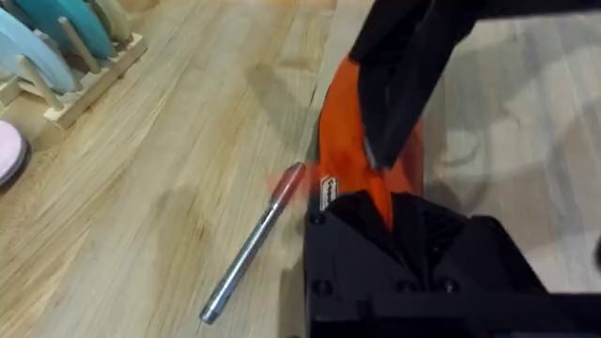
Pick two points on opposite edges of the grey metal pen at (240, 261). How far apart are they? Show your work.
Physical size ≈ 14.0 cm
Edges: (205, 321), (300, 164)
Size in pixels = √((300 − 205)² + (321 − 164)²) = 184 px
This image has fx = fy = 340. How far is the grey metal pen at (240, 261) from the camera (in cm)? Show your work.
Depth = focal length × physical size ÷ size in pixels = 340 × 14.0 ÷ 184 = 25.9 cm
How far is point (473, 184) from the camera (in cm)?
30.5
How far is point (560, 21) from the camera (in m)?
0.448
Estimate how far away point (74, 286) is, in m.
0.239
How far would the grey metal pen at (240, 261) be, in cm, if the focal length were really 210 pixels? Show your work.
Depth = focal length × physical size ÷ size in pixels = 210 × 14.0 ÷ 184 = 16.0 cm
